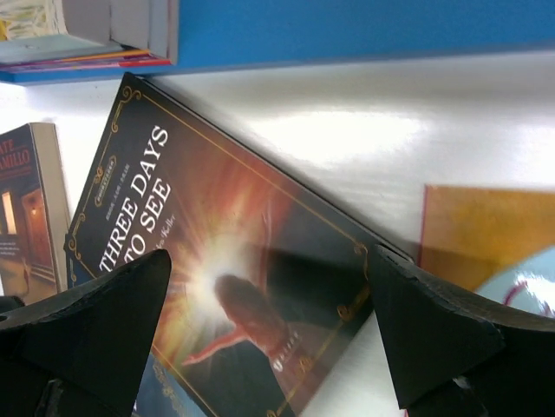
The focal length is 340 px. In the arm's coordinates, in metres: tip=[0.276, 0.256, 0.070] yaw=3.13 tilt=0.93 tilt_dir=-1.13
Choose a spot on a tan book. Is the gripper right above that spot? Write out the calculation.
Tan book: pixel (486, 234)
Spot straight below the gripper: (290, 247)
Gap right in the picture ≈ 0.082 m
Gap up in the picture ≈ 0.008 m
Picture right, in the arm's axes = (cos(yaw), sin(yaw)) = (cos(3.13), sin(3.13)) = (-1.000, 0.012)
Picture up, in the arm's axes = (-sin(yaw), cos(yaw)) = (-0.012, -1.000)
Move = gap right × picture right + gap up × picture up = 0.082 × (-1.000, 0.012) + 0.008 × (-0.012, -1.000) = (-0.082, -0.007) m
Target = tip + move = (0.276, 0.256) + (-0.082, -0.007) = (0.194, 0.249) m
Distance to move = √((-0.082)² + (-0.007)²) = 0.082 m
Lined up (within 0.02 m)? 0.082 ≥ 0.02, so no
